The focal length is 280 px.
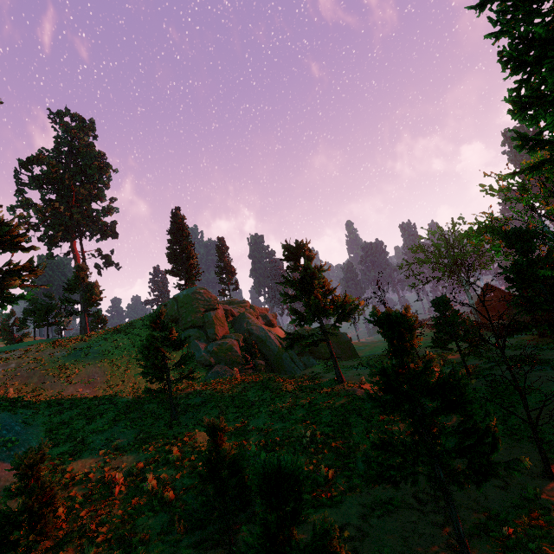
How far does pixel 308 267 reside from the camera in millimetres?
20219

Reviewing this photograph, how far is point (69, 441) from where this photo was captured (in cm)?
1290

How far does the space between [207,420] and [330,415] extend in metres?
9.50

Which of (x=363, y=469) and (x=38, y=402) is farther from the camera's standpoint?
(x=38, y=402)

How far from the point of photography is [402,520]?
833 centimetres

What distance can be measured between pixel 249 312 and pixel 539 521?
1566 inches

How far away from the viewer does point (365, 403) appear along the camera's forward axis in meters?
16.8

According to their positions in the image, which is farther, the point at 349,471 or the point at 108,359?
the point at 108,359

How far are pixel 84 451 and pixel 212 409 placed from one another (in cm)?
642

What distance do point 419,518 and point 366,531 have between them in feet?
5.63

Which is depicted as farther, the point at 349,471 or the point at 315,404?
the point at 315,404

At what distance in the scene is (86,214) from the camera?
4622 centimetres

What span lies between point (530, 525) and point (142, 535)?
36.5ft

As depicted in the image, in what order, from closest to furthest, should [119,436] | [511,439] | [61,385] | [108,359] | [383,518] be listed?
1. [383,518]
2. [511,439]
3. [119,436]
4. [61,385]
5. [108,359]

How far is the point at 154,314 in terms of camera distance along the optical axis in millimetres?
15477

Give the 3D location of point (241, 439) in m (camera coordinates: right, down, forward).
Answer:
(-1.73, 7.84, 13.38)

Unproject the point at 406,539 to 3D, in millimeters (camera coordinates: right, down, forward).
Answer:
(3519, 7143, 7531)

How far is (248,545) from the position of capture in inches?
138

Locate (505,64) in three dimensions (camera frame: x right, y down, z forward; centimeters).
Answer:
(915, -852, 1111)

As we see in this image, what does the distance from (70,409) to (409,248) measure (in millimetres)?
44973

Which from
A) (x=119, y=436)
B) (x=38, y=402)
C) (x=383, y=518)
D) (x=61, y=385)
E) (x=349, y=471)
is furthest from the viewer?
(x=61, y=385)

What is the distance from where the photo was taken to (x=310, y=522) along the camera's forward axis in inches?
343

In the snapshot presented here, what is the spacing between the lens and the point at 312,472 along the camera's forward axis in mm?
10992
